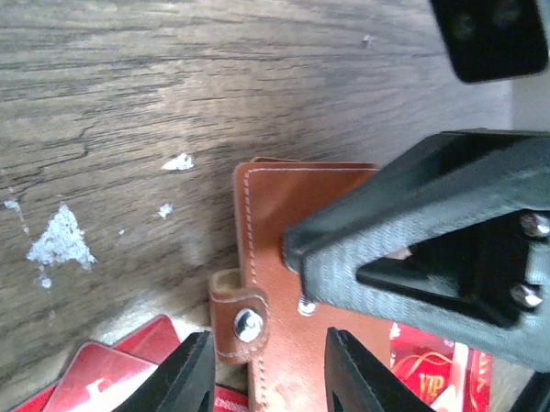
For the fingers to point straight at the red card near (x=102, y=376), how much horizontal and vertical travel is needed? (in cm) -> 5.0 left; 1.5 down
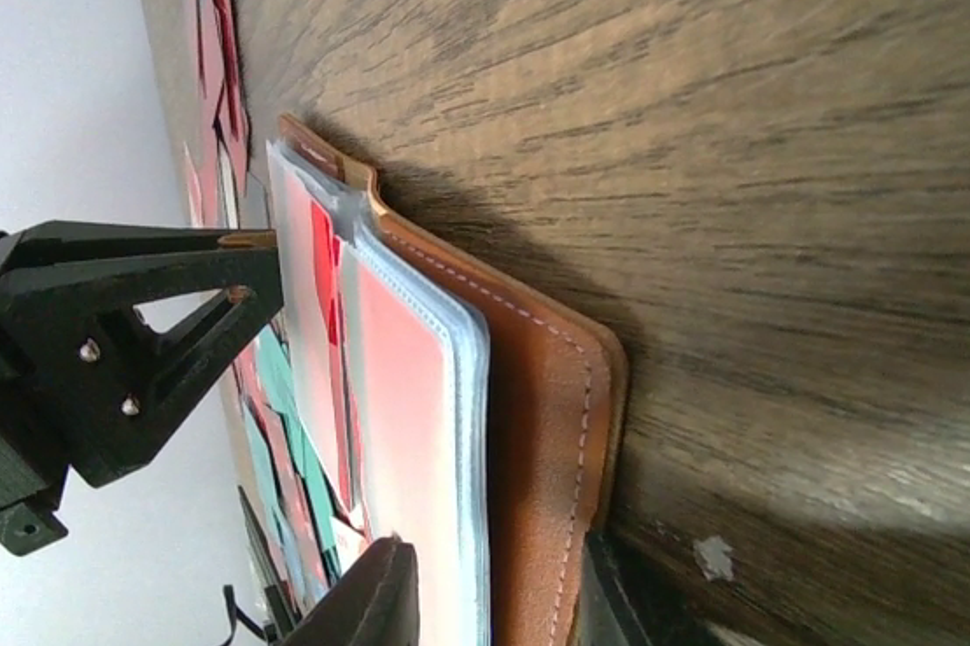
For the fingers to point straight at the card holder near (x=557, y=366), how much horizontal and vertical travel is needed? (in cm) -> 0.7 right; 3.0 up
